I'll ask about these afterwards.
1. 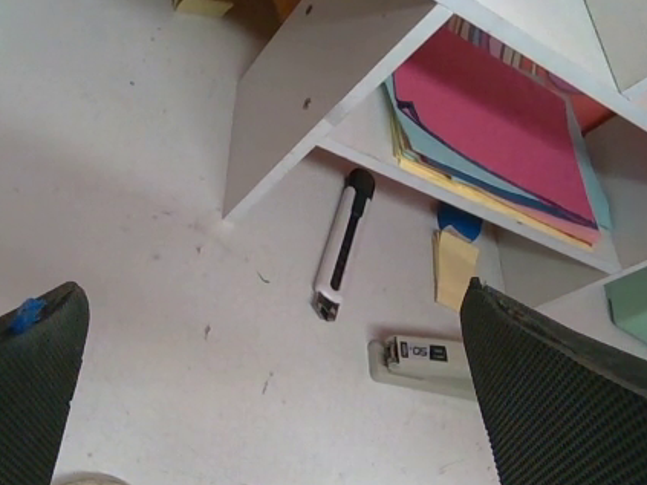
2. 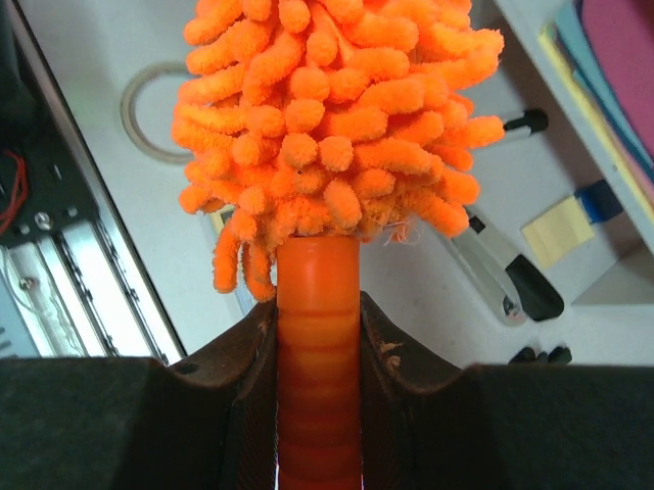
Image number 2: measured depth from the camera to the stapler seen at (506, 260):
366mm.
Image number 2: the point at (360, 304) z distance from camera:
119mm.
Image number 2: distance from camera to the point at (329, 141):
97mm.
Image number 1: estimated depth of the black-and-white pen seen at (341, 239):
514mm.
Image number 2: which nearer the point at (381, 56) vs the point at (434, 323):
The point at (381, 56).
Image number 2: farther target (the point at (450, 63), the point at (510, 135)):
The point at (510, 135).
